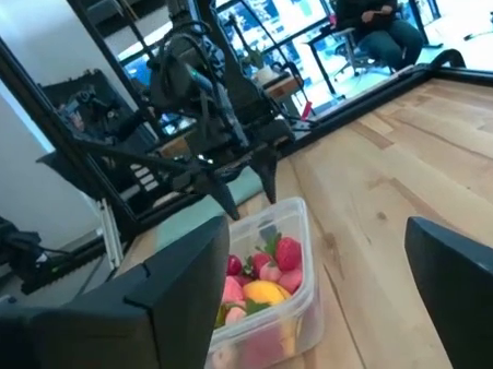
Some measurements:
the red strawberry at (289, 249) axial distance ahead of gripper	21 cm
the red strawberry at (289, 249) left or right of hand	Left
